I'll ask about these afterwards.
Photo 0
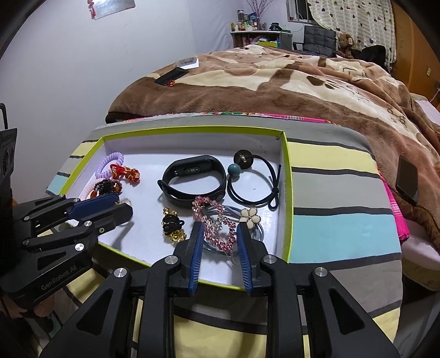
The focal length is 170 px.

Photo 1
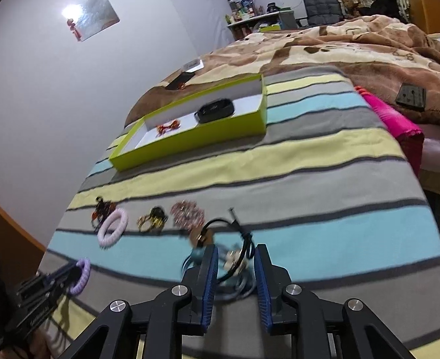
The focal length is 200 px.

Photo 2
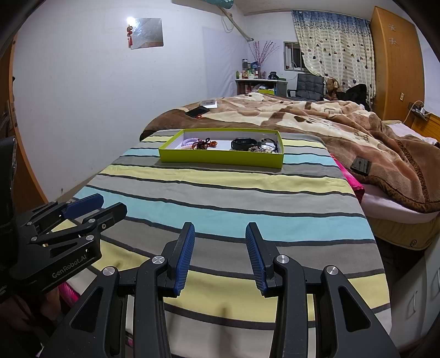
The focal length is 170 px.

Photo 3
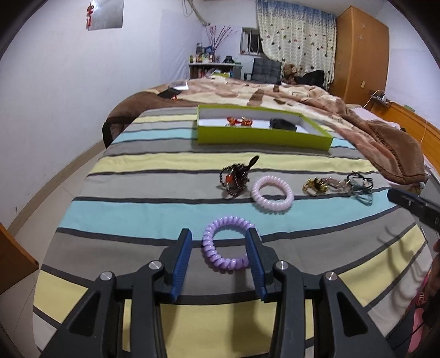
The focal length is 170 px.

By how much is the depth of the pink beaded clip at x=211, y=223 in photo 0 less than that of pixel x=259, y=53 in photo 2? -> 2.095 m.
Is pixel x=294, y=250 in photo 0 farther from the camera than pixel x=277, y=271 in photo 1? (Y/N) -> Y.
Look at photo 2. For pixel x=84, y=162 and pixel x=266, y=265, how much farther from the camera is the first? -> 1.114 m.
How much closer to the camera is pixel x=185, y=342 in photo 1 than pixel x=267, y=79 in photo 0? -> 0.426 m.
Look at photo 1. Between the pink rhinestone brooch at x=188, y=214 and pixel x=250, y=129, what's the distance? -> 0.127 m.
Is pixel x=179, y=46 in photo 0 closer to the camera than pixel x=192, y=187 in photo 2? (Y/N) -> N.
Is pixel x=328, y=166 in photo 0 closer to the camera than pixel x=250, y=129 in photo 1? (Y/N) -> Y.
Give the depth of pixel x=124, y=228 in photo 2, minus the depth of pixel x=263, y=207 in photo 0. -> 0.072 m.
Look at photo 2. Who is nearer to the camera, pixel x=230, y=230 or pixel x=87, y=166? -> Pixel x=230, y=230.
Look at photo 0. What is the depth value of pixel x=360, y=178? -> 0.146 m.
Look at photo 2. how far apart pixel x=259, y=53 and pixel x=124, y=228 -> 3.191 m.
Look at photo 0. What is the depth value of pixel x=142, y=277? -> 0.066 m.
